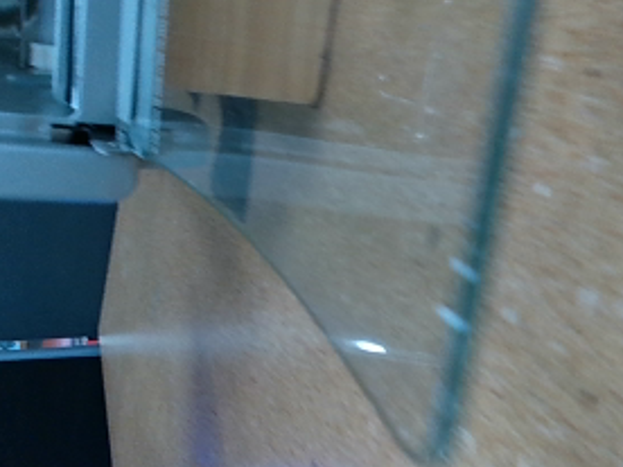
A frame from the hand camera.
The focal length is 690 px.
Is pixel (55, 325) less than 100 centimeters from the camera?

yes

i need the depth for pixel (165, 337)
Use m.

approx. 0.50 meters

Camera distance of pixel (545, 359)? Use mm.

approx. 148 millimeters

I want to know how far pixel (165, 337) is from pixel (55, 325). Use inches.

approx. 14 inches

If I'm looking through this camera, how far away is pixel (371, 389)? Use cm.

approx. 22 centimeters

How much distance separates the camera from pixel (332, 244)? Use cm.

approx. 25 centimeters

